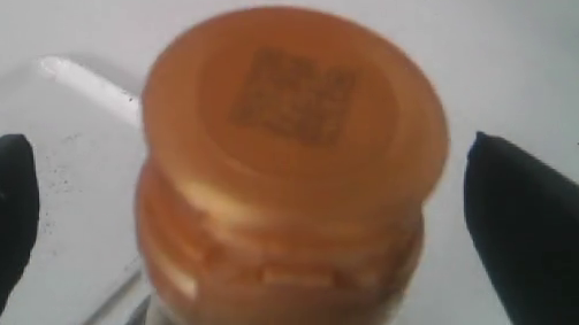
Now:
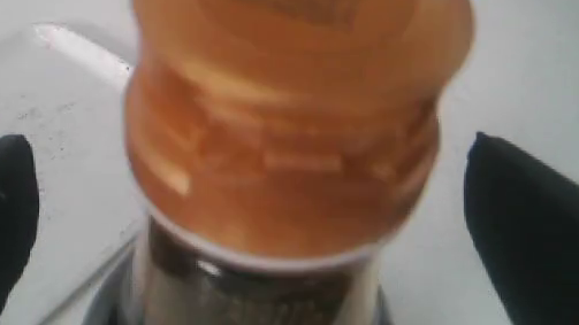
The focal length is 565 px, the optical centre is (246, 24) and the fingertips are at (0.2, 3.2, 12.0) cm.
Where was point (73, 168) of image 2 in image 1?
[77, 201]
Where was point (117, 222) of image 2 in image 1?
[121, 256]
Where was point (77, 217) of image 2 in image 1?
[82, 251]
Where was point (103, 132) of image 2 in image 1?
[107, 165]
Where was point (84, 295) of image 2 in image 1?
out of view
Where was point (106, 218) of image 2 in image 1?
[110, 252]
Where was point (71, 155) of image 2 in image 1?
[76, 189]
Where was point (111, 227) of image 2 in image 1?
[115, 262]
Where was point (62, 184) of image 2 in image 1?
[67, 219]
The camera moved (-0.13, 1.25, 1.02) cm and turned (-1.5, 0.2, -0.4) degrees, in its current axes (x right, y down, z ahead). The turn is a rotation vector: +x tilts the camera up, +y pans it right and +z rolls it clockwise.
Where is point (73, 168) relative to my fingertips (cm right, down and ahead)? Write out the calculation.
In image 1: (77, 201)
Lens distortion: small
With the camera's turn undone = (77, 201) rotated by (1.5, -0.2, 0.4) degrees = (75, 184)
Parallax in y = 184 − 168 = 16 px
Pixels from centre = 184 − 24 = 160 px
Depth = (focal length × move down − pixels from centre × move ahead) / parallax = (565 × 1.25 − 160 × 1.02) / 16 = (706.25 − 163.2) / 16 = 543.05 / 16 = 33.9 cm
Right of the camera = (x − centre x) × depth / focal length = (73 − 246) × 33.9 / 565 = -10.4 cm
Down from the camera = (y − centre y) × depth / focal length = (168 − 24) × 33.9 / 565 = 8.6 cm
Offset = (right, down, depth) − fingertips = (-10.4, 8.6, 33.9) − (0.2, 3.2, 12.0) = (-10.6, 5.4, 21.9) cm
Would closing now pinch that exact spot? no
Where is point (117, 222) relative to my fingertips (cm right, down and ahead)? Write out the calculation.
In image 1: (121, 256)
Lens distortion: small
With the camera's turn undone = (121, 256) rotated by (1.5, -0.2, 0.4) degrees = (119, 238)
Parallax in y = 238 − 222 = 16 px
Pixels from centre = 238 − 24 = 214 px
Depth = (focal length × move down − pixels from centre × move ahead) / parallax = (565 × 1.25 − 214 × 1.02) / 16 = (706.25 − 218.28) / 16 = 487.97 / 16 = 30.5 cm
Right of the camera = (x − centre x) × depth / focal length = (117 − 246) × 30.5 / 565 = -7.0 cm
Down from the camera = (y − centre y) × depth / focal length = (222 − 24) × 30.5 / 565 = 10.7 cm
Offset = (right, down, depth) − fingertips = (-7.0, 10.7, 30.5) − (0.2, 3.2, 12.0) = (-7.2, 7.5, 18.5) cm
Would closing now pinch that exact spot? no
